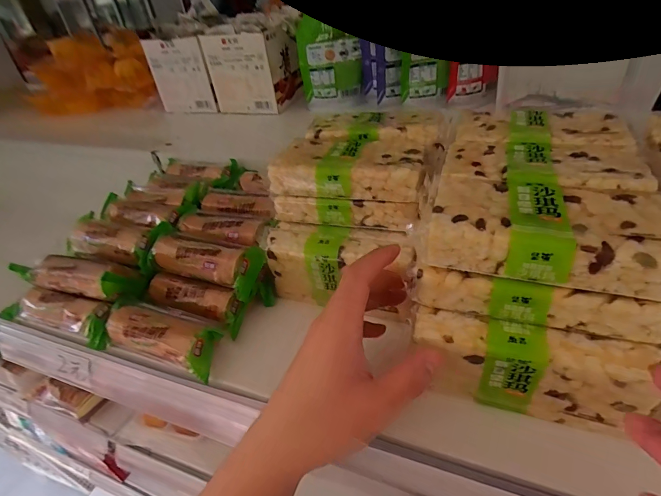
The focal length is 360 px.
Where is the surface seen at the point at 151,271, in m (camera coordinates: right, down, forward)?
(-0.197, 0.026, 0.397)

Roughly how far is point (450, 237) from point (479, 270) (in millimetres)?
31

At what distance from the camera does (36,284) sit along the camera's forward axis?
1.303 ft

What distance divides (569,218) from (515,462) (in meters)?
0.188

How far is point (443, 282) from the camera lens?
0.816ft

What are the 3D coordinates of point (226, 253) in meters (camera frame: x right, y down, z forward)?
(-0.107, 0.005, 0.369)

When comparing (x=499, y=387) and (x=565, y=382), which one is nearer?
(x=565, y=382)

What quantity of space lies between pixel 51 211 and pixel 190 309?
0.938 m

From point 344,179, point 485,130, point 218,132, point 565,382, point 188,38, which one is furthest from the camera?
point 218,132

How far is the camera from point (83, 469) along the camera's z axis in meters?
0.975

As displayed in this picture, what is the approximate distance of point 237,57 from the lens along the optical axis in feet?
2.165

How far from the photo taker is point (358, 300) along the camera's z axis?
0.241m

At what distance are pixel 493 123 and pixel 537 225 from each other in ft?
0.642

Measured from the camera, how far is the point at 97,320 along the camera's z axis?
1.184 feet

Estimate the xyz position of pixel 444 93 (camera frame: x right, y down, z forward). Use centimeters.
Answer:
(19.5, -26.4, 61.5)

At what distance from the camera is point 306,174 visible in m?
0.345

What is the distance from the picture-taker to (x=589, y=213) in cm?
24.1

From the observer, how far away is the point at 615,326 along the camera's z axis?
222mm

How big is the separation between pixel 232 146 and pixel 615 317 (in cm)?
73.2

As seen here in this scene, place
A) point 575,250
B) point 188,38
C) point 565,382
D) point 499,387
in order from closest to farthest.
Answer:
point 575,250
point 565,382
point 499,387
point 188,38

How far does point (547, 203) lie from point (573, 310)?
7.3 cm

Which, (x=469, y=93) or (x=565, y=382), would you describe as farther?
(x=469, y=93)

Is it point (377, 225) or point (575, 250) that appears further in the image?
point (377, 225)
